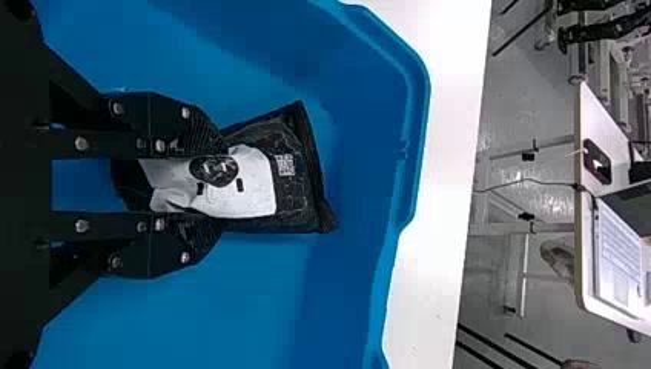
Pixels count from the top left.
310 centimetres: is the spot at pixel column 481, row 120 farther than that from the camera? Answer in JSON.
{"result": false}
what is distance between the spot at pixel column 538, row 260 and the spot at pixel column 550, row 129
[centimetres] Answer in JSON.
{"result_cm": 103.2}
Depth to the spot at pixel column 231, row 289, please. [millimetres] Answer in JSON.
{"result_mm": 212}
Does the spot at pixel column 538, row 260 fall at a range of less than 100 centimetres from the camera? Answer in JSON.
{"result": false}
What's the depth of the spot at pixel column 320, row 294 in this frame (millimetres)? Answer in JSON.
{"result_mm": 230}
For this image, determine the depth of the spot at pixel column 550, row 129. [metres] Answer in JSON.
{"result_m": 2.493}
